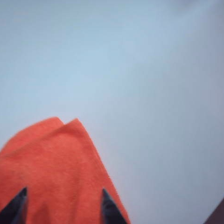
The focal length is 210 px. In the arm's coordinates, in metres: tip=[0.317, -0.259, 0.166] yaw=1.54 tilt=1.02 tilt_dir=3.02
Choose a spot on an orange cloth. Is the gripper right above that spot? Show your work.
Orange cloth: pixel (48, 173)
Spot straight below the gripper: (53, 213)
Offset right in the image ≈ -0.008 m
Offset up in the image ≈ 0.035 m
Image right, in the arm's axes = (cos(yaw), sin(yaw)) = (cos(1.54), sin(1.54)) = (0.031, 1.000)
Image up, in the arm's axes = (-sin(yaw), cos(yaw)) = (-1.000, 0.031)
Move = offset right × image right + offset up × image up = -0.008 × (0.031, 1.000) + 0.035 × (-1.000, 0.031) = (-0.035, -0.007) m
Goal = tip + move = (0.317, -0.259) + (-0.035, -0.007) = (0.282, -0.266) m
Distance to move = √((-0.035)² + (-0.007)²) = 0.036 m
Lined up (within 0.02 m)? 0.036 ≥ 0.02, so no
